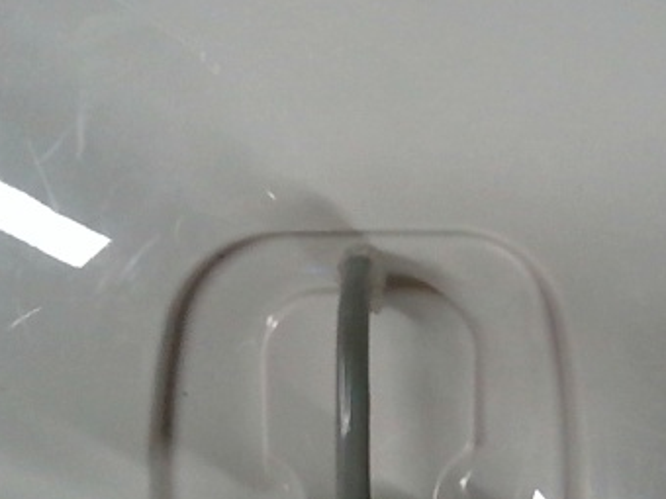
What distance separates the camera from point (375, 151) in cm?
16.3

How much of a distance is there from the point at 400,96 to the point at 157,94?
0.166ft

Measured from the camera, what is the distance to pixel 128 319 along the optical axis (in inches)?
6.56

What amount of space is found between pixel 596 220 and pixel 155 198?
9.4 cm

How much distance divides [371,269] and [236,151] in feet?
0.124

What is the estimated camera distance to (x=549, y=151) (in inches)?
6.30

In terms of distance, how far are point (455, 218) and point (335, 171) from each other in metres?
0.028

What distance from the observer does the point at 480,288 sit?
0.165 metres

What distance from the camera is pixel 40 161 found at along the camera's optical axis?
0.542 ft

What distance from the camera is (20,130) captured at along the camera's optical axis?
16.5 cm

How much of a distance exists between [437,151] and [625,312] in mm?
54

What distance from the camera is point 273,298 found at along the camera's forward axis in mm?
169

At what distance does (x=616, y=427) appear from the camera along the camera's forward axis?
162mm

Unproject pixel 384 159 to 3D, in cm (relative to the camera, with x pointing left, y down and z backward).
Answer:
(-1.1, -1.9, -16.3)

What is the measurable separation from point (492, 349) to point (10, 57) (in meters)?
0.118

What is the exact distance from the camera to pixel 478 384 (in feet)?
0.549

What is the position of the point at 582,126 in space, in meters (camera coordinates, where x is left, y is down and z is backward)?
(-0.053, -0.026, -0.159)

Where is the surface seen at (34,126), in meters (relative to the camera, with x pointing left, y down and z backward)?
(0.061, -0.025, -0.165)
